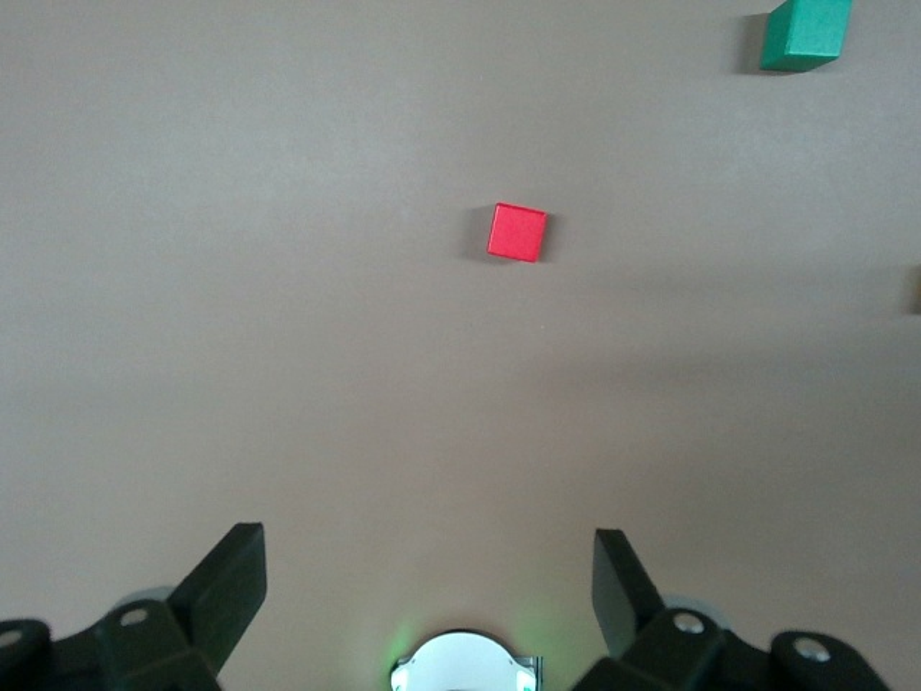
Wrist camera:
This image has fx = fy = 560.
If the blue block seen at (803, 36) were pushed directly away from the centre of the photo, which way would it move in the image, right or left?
right
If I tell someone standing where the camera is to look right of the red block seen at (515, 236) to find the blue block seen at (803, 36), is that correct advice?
yes
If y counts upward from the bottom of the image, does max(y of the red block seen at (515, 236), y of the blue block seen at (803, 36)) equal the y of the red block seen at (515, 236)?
no
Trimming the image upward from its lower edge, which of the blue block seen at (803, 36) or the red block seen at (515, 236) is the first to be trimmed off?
the red block
